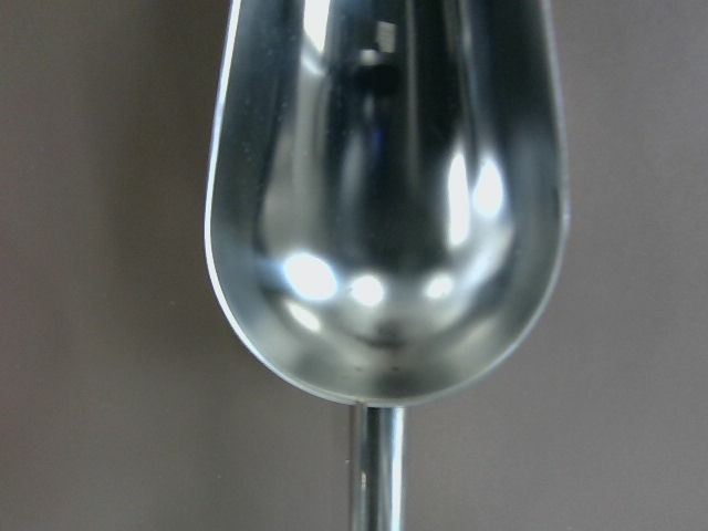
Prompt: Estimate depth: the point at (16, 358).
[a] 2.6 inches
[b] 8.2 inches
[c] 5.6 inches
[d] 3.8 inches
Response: [b]

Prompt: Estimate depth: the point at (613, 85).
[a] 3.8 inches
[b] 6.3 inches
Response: [b]

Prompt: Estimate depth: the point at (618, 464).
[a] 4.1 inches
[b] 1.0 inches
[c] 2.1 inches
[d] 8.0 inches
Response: [d]

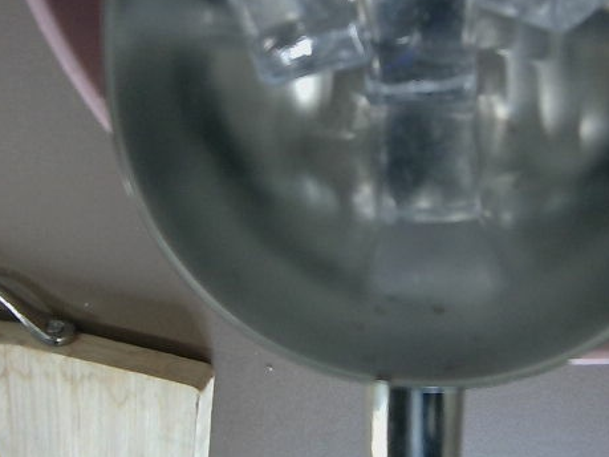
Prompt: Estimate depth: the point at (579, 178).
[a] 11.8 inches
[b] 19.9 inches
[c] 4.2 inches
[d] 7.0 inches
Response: [c]

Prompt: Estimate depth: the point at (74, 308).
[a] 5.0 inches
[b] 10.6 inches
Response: [b]

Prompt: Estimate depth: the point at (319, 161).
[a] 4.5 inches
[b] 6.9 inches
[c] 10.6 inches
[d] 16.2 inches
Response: [a]

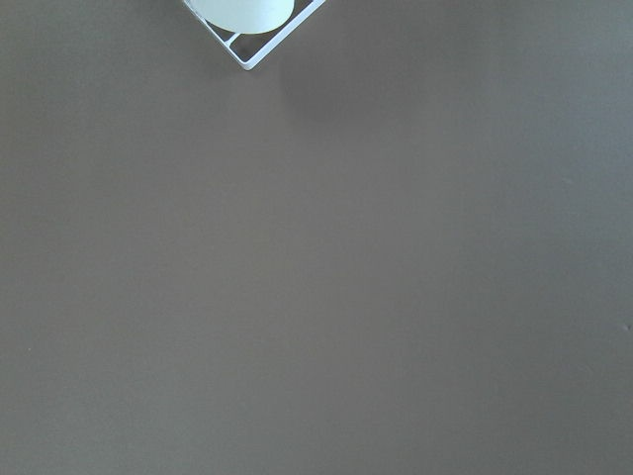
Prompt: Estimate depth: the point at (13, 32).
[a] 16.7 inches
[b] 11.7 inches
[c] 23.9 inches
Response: [a]

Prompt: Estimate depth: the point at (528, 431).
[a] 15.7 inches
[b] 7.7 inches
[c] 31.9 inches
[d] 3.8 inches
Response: [a]

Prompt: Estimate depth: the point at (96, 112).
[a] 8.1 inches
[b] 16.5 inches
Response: [b]

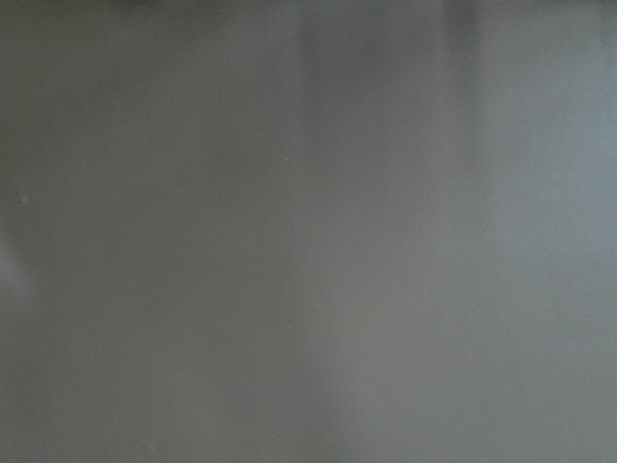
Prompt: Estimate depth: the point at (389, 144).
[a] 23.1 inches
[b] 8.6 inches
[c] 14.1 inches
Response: [c]

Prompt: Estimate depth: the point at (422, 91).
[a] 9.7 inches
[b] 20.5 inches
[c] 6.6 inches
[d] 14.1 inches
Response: [d]

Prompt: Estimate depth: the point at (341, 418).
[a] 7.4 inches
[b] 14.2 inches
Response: [b]

